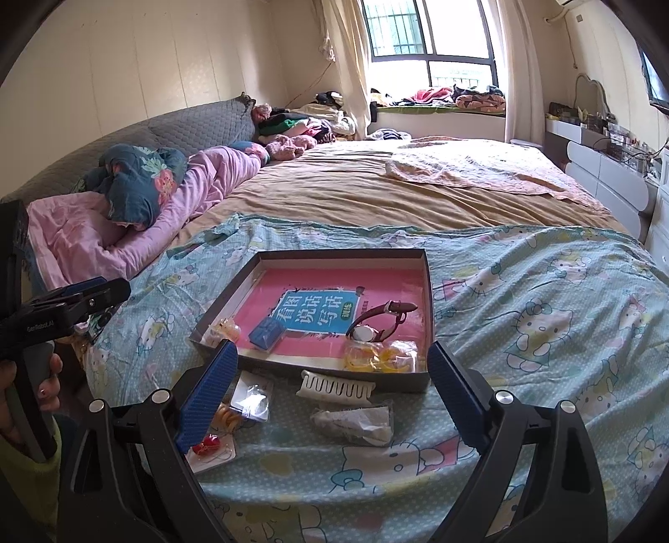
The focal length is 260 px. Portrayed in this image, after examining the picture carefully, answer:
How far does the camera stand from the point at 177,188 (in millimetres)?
751

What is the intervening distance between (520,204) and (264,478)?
0.763 metres

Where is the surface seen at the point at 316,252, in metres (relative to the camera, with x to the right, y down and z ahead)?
(-0.026, -0.038, 0.441)

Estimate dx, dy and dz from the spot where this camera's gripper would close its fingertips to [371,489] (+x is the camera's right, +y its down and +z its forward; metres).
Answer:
(0.030, 0.133, 0.019)

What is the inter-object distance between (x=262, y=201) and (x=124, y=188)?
484 mm

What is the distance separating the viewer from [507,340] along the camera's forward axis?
25.4 centimetres

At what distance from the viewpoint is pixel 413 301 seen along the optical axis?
0.346 meters

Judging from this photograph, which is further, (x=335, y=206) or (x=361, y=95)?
(x=361, y=95)

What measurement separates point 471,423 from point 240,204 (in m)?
0.971

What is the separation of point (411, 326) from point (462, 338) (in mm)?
67

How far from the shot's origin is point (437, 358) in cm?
10.0

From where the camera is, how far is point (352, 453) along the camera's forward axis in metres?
0.188

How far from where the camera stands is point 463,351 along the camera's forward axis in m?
0.255

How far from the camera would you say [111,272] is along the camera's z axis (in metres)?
0.463

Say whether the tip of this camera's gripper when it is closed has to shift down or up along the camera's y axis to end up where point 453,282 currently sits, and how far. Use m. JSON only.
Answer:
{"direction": "up", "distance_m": 0.025}

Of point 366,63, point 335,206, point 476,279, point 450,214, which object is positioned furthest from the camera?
point 366,63

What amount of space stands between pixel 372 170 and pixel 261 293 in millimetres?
744

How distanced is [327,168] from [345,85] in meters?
1.736

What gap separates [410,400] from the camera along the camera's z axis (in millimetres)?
235

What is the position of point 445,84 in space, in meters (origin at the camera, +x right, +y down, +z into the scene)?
(1.428, -2.397, 2.315)

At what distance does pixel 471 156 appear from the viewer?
3.138ft

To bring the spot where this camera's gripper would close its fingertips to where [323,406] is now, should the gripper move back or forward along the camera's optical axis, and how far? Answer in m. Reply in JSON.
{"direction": "forward", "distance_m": 0.105}

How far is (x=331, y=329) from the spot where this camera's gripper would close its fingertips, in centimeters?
20.6

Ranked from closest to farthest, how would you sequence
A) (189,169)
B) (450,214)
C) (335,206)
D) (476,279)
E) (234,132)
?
1. (476,279)
2. (450,214)
3. (335,206)
4. (189,169)
5. (234,132)

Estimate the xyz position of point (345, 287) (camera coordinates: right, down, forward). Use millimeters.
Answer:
(21, 20, 395)

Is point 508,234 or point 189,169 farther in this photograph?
point 189,169

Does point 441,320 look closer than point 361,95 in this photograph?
Yes
